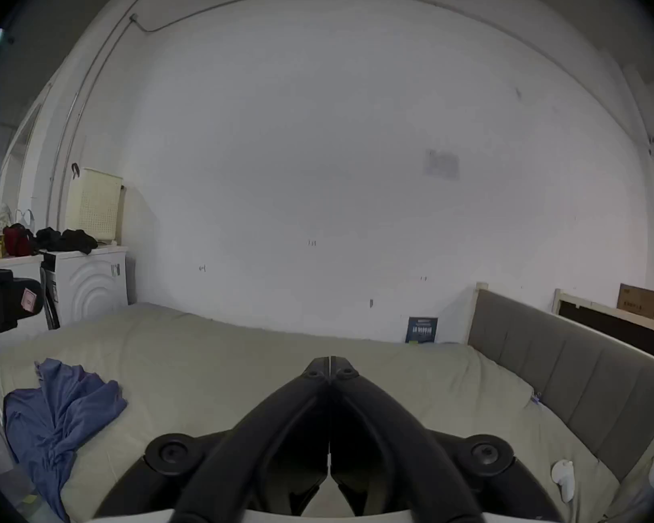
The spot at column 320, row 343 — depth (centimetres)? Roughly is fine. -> 106
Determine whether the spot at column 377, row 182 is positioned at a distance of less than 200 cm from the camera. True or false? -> True.
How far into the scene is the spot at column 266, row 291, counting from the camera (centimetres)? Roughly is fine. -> 121
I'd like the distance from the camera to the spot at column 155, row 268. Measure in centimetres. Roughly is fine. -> 124
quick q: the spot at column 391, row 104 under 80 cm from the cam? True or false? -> False.
